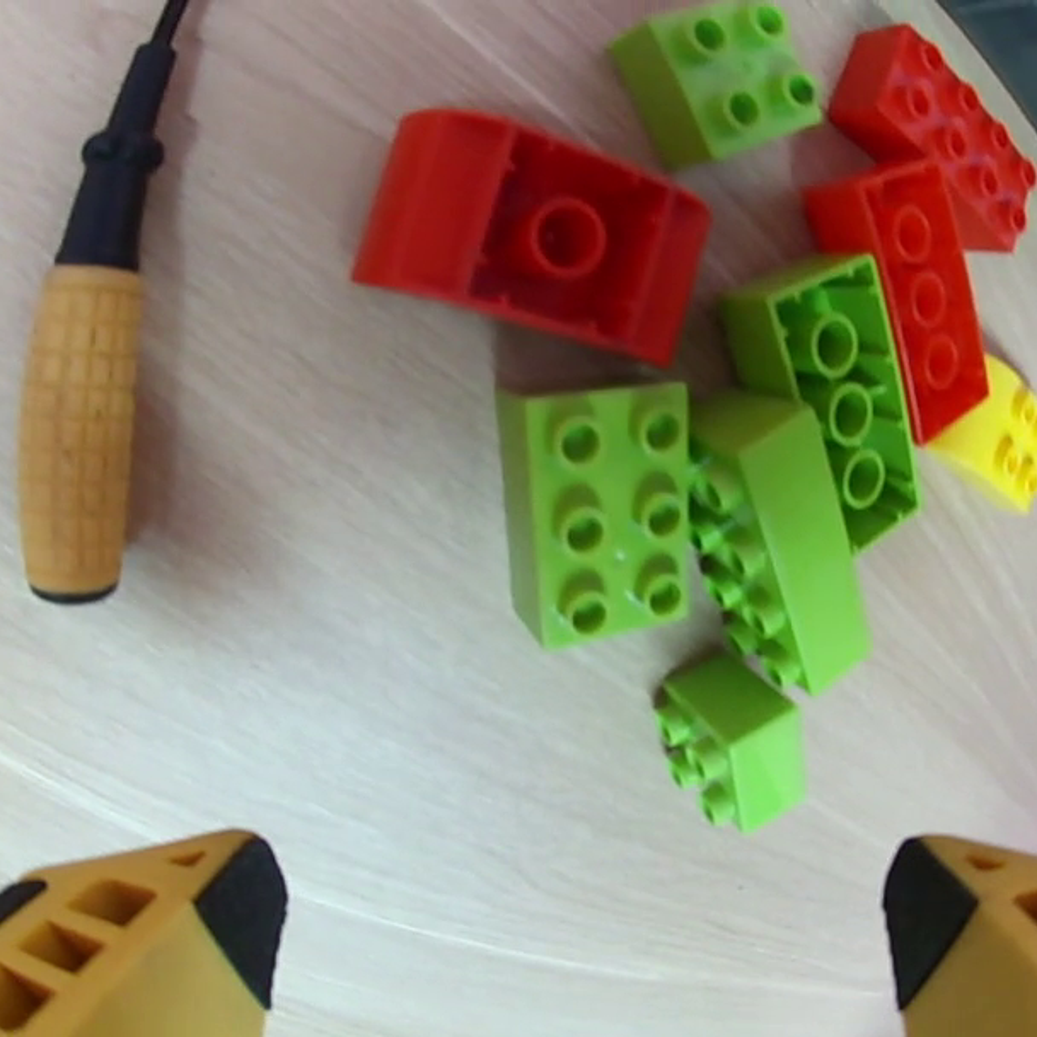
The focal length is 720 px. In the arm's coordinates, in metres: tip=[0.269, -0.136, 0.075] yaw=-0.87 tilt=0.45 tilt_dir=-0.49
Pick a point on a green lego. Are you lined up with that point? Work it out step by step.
Green lego: at (717, 84)
Spot straight below the gripper: (454, 668)
Offset right in the picture: about 0.047 m
Offset up in the picture: about 0.120 m
Picture right, in the arm's axes = (cos(yaw), sin(yaw)) = (cos(-0.87), sin(-0.87)) = (0.645, -0.764)
Picture up, in the arm's axes = (-sin(yaw), cos(yaw)) = (0.764, 0.645)
Move = offset right * picture right + offset up * picture up = 0.047 * (0.645, -0.764) + 0.120 * (0.764, 0.645) = (0.122, 0.041) m
Goal = tip + move = (0.269, -0.136) + (0.122, 0.041) = (0.391, -0.095) m
Distance to move = sqrt(0.122^2 + 0.041^2) = 0.129 m
Lined up (within 0.02 m)? 0.129 >= 0.02, so no
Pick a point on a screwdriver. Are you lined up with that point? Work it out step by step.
Screwdriver: at (77, 408)
Spot straight below the gripper: (454, 668)
Offset right in the picture: about -0.064 m
Offset up in the picture: about 0.065 m
Picture right, in the arm's axes = (cos(yaw), sin(yaw)) = (cos(-0.87), sin(-0.87)) = (0.645, -0.764)
Picture up, in the arm's axes = (-sin(yaw), cos(yaw)) = (0.764, 0.645)
Move = offset right * picture right + offset up * picture up = -0.064 * (0.645, -0.764) + 0.065 * (0.764, 0.645) = (0.008, 0.091) m
Goal = tip + move = (0.269, -0.136) + (0.008, 0.091) = (0.277, -0.045) m
Distance to move = sqrt(0.008^2 + 0.091^2) = 0.091 m
Lined up (within 0.02 m)? 0.091 >= 0.02, so no
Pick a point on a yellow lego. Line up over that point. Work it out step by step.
Yellow lego: at (996, 444)
Spot straight below the gripper: (454, 668)
Offset right in the picture: about 0.147 m
Offset up in the picture: about 0.044 m
Picture right, in the arm's axes = (cos(yaw), sin(yaw)) = (cos(-0.87), sin(-0.87)) = (0.645, -0.764)
Picture up, in the arm's axes = (-sin(yaw), cos(yaw)) = (0.764, 0.645)
Move = offset right * picture right + offset up * picture up = 0.147 * (0.645, -0.764) + 0.044 * (0.764, 0.645) = (0.128, -0.084) m
Goal = tip + move = (0.269, -0.136) + (0.128, -0.084) = (0.397, -0.220) m
Distance to move = sqrt(0.128^2 + (-0.084)^2) = 0.153 m
Already lined up (within 0.02 m)? 0.153 >= 0.02, so no
